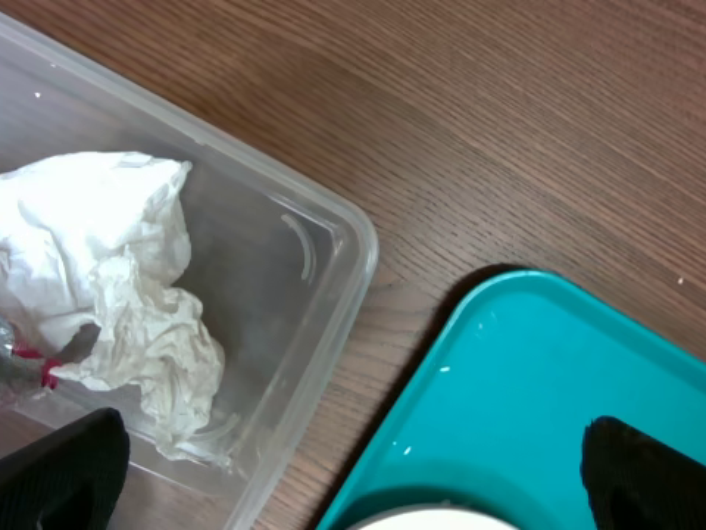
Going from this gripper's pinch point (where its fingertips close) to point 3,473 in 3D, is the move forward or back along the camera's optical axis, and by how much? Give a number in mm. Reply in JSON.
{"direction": "back", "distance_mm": 29}

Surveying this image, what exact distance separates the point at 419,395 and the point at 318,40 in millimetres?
216

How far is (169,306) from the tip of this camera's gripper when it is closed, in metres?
0.177

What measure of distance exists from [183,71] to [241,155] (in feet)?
0.204

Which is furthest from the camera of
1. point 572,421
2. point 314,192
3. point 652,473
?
point 572,421

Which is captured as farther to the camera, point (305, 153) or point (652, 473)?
point (305, 153)

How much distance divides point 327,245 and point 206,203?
72mm

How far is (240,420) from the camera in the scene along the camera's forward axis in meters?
0.286

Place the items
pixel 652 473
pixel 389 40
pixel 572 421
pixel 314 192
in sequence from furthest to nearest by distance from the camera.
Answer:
pixel 572 421
pixel 389 40
pixel 314 192
pixel 652 473

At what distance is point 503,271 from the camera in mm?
288

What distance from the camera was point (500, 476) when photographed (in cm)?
29.6

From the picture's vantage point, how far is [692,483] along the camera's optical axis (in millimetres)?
66

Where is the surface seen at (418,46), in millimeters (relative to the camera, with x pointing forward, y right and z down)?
(275, 38, -126)

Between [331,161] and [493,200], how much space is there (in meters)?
0.099

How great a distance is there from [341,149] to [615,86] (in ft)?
0.550

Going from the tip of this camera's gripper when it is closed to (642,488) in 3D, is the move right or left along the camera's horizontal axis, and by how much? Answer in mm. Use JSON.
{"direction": "right", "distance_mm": 47}

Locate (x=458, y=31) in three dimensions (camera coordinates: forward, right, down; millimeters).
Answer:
(275, 61, -135)

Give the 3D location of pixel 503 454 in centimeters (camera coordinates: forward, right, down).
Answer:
(29.5, 9.4, 11.7)

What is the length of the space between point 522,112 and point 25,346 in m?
0.297

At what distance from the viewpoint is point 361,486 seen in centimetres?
29.2

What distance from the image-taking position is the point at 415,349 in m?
0.290

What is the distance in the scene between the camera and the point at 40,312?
0.806 feet

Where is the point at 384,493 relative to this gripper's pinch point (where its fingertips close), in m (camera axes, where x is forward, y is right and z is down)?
(0.198, 0.020, 0.107)

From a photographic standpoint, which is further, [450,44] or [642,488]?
[450,44]

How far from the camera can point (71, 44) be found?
267 mm

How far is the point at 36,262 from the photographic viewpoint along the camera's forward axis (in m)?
0.243
